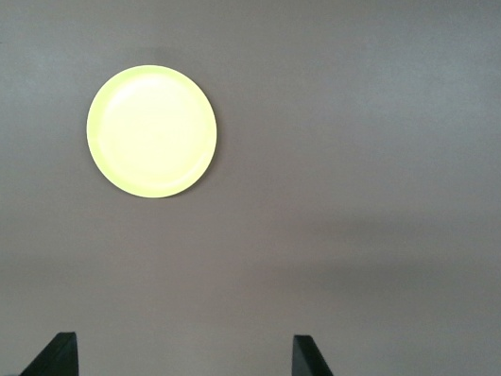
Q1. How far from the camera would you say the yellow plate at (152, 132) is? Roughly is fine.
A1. 53 centimetres

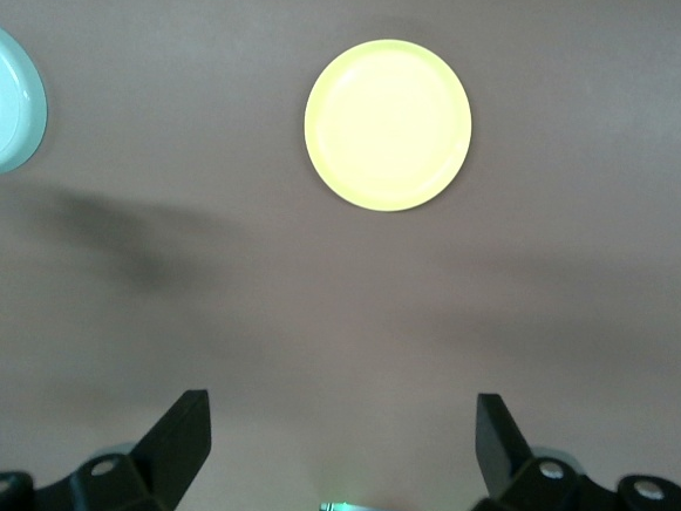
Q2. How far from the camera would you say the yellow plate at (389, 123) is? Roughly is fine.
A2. 51 centimetres

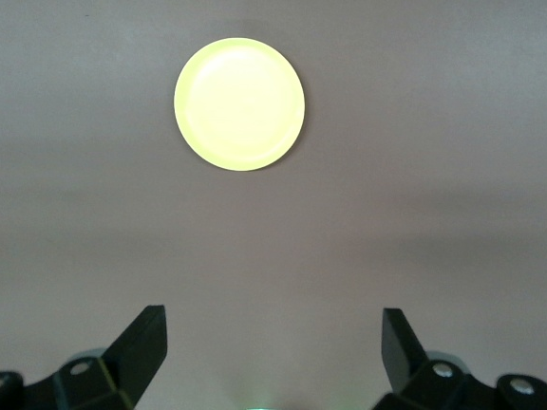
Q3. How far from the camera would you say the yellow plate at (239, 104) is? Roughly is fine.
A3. 53 centimetres

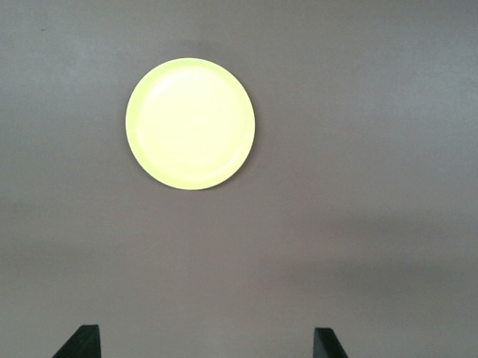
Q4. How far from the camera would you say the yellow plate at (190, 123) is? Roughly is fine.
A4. 53 centimetres

